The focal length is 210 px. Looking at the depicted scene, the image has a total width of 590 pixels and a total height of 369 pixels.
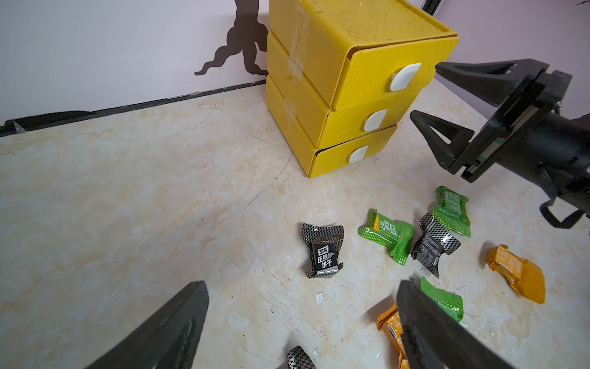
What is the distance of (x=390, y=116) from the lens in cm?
33.8

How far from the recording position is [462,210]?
15.03 inches

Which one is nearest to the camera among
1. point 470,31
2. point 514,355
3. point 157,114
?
point 514,355

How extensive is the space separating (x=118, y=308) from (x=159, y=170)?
0.186m

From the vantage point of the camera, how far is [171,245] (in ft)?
0.942

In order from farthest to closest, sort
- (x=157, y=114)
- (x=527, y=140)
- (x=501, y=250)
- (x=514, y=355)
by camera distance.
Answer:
(x=157, y=114), (x=501, y=250), (x=514, y=355), (x=527, y=140)

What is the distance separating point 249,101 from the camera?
470 millimetres

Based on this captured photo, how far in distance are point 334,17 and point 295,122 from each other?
144mm

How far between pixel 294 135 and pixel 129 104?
36.0 cm

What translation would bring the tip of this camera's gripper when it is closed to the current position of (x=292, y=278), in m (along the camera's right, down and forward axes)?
(-0.007, 0.084, 0.194)

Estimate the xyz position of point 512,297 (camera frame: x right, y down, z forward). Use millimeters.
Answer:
(339, 180, 326)

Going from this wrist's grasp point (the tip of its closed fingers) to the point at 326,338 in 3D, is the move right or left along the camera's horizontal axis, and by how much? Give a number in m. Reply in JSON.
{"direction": "right", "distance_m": 0.037}

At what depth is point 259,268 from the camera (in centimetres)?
28.9

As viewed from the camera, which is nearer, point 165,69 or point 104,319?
point 104,319

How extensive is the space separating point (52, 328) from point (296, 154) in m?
0.365

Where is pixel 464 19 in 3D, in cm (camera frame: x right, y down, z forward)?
(51.1, -44.9, 63.0)

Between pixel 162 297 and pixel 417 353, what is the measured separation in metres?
0.285

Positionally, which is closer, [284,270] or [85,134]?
[284,270]

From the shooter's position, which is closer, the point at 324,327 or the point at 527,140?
the point at 527,140

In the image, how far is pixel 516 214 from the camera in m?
0.420

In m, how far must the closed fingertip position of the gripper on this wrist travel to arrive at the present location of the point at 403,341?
0.051

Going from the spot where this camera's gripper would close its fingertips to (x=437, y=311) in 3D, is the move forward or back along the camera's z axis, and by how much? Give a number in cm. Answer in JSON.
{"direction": "back", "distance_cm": 2.2}

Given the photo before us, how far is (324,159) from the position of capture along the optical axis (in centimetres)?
34.8

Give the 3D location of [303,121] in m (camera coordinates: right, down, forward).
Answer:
(0.010, -0.079, 0.320)

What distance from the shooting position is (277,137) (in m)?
0.426

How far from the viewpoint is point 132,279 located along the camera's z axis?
0.259 metres

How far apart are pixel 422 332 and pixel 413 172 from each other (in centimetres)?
41.5
